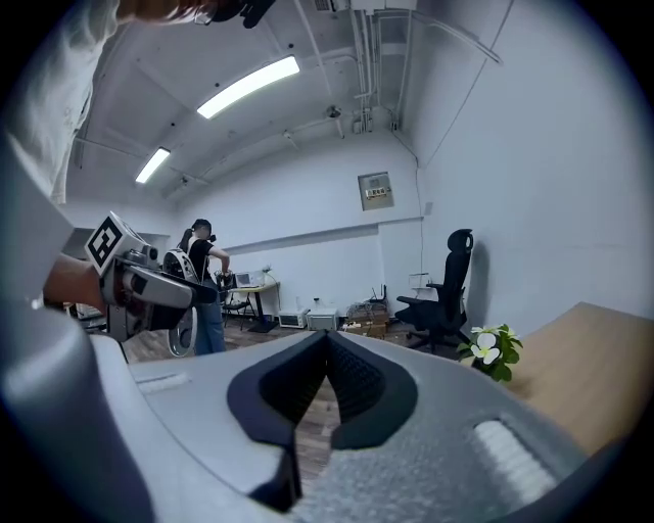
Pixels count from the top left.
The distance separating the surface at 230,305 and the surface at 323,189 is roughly 2.44 m.
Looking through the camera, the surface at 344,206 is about 2.13 m away.
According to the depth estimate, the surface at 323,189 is 2.18 m from the camera.
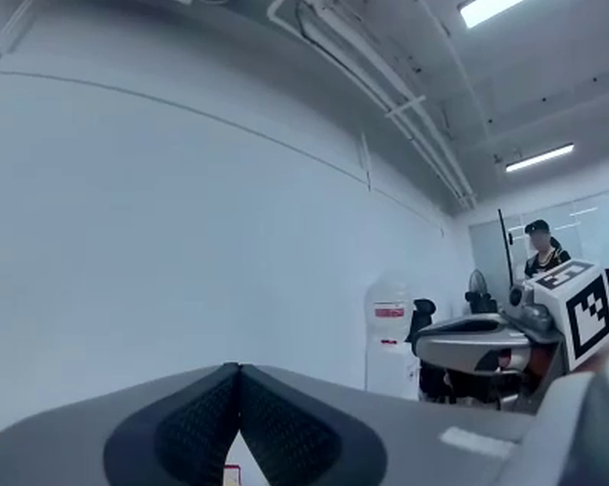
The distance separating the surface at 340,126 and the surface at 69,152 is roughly 1.91 m.
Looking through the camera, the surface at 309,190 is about 1.41 m away.
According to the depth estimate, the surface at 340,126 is 1.93 m from the camera.
